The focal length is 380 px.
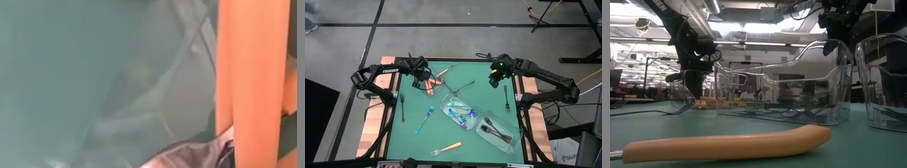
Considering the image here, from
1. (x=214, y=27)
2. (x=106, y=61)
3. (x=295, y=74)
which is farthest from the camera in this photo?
(x=106, y=61)

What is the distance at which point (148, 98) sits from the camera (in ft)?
0.500

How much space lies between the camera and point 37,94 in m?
0.177

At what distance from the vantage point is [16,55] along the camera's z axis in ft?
0.596

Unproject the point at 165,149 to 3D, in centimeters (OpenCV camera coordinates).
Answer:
(0.7, 2.6, 14.9)

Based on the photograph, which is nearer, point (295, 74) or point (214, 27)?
point (295, 74)

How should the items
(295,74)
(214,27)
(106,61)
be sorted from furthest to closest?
(106,61), (214,27), (295,74)

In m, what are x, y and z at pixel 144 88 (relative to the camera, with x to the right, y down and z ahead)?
(-0.001, 0.002, 0.153)

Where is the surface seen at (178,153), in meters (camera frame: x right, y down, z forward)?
(0.012, 0.027, 0.142)

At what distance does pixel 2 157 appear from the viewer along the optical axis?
0.188 meters

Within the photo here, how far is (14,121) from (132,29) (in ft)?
0.238

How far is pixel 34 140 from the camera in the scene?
17.9 centimetres

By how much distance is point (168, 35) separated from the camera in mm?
148

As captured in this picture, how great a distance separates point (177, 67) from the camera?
147mm

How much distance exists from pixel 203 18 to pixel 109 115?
5.6 cm

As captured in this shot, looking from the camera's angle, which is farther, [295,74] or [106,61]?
[106,61]

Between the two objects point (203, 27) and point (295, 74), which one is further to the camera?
point (203, 27)

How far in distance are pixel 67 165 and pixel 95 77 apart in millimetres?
42

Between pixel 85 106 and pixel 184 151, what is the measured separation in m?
0.049

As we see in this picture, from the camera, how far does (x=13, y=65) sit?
0.599 ft

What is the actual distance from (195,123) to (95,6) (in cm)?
6.4

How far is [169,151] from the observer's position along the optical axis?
0.146 metres

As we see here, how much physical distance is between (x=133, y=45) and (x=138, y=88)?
1.7 cm
